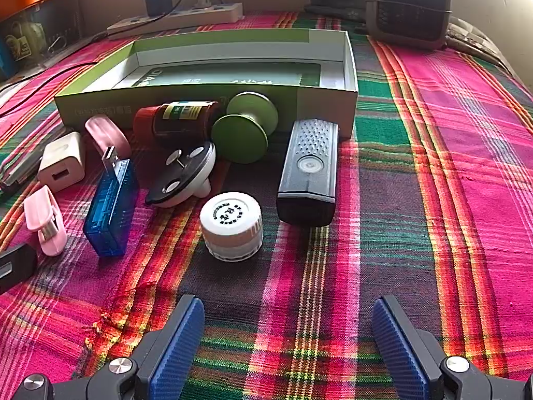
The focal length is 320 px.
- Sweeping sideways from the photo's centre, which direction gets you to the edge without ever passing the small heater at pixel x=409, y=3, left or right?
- left
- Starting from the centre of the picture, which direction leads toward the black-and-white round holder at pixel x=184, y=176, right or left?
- left
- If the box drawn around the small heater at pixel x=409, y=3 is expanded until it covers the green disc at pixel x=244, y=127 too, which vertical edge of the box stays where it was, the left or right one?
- right
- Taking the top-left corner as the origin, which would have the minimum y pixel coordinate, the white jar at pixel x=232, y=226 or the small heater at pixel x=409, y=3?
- the small heater
